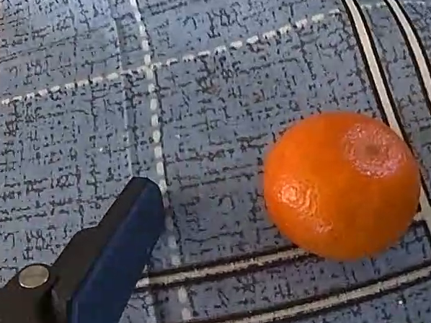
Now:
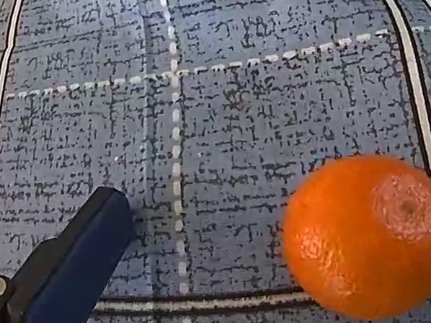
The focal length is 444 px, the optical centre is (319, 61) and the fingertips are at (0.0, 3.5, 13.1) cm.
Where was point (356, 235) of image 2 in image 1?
[327, 172]
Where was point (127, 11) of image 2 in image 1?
[100, 15]
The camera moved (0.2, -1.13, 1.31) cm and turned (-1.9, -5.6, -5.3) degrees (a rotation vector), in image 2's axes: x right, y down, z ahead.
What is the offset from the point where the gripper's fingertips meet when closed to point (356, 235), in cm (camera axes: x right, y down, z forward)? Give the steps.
Match in image 1: (327, 172)
Lens distortion: too large to triangulate
Estimated depth ≈ 7.8 cm
Right of the camera ≈ 0.7 cm
Down from the camera ≈ 3.3 cm
From the fingertips = (right, down, depth) − fingertips = (0.7, 3.3, 7.8) − (0.0, 3.5, 13.1) = (0.7, -0.2, -5.3) cm
If I closed now, would that point be between the fingertips? maybe
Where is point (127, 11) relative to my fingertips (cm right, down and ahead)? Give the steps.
Match in image 1: (100, 15)
Lens distortion: too large to triangulate
Estimated depth ≈ 14.1 cm
Right of the camera ≈ -6.5 cm
Down from the camera ≈ -1.7 cm
From the fingertips = (right, down, depth) − fingertips = (-6.5, -1.7, 14.1) − (0.0, 3.5, 13.1) = (-6.5, -5.2, 1.0) cm
If I closed now, would that point be between the fingertips? no
